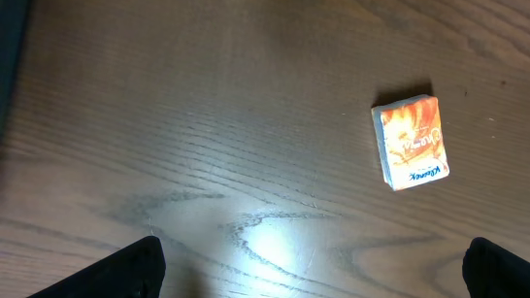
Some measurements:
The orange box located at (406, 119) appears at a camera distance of 0.261 m.
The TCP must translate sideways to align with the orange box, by 0.078 m right.
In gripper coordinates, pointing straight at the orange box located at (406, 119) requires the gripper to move down.
